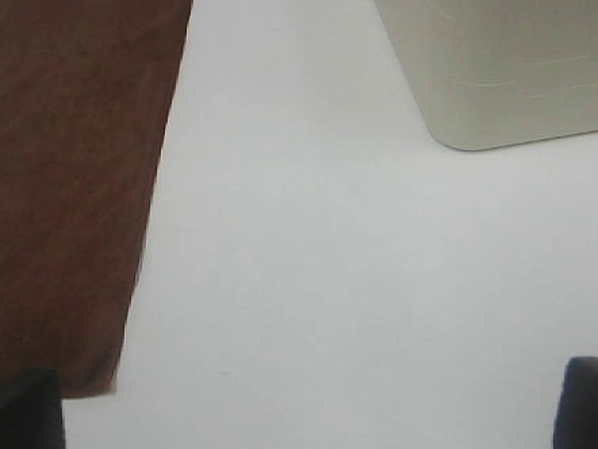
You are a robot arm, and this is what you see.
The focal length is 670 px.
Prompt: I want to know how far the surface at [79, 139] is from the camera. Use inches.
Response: approx. 20.0 in

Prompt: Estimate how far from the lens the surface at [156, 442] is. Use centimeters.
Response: approx. 36.0 cm

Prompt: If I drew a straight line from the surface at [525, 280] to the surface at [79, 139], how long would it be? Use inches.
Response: approx. 13.0 in

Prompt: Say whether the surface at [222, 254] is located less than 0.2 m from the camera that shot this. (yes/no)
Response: no

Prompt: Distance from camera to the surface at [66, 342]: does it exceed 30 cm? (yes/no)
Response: yes

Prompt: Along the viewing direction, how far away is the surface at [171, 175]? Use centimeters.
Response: approx. 48.6 cm

